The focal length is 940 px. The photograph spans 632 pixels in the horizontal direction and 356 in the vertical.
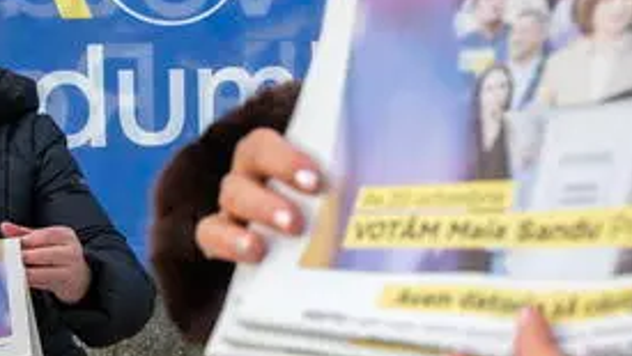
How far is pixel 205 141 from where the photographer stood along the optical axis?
860mm

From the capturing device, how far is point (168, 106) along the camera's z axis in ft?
8.05

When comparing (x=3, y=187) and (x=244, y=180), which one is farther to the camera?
(x=3, y=187)

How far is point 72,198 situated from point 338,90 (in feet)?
3.39

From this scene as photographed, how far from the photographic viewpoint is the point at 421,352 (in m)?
0.53

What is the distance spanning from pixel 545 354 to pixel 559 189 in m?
0.09

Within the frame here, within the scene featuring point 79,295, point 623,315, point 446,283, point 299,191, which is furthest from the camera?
point 79,295

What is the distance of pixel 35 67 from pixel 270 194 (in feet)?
6.15

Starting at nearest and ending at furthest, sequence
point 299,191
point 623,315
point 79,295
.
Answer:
point 623,315 < point 299,191 < point 79,295

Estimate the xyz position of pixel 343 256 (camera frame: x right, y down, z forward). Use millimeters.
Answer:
(17, 48, 585)

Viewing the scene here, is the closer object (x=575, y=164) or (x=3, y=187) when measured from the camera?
(x=575, y=164)

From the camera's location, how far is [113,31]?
7.85ft

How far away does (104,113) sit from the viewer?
2421mm

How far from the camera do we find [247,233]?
25.8 inches

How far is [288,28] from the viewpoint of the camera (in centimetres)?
250

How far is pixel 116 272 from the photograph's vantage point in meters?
1.50

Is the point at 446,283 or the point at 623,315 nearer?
the point at 623,315

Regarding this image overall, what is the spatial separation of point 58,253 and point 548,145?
1.02 meters

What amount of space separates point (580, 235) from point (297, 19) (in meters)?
2.07

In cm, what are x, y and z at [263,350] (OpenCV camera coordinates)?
(-3, 11, 60)

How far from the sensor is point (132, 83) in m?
2.42

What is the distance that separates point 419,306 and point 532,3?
19 centimetres

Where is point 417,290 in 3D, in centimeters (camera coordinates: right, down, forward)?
(6, 6, 54)
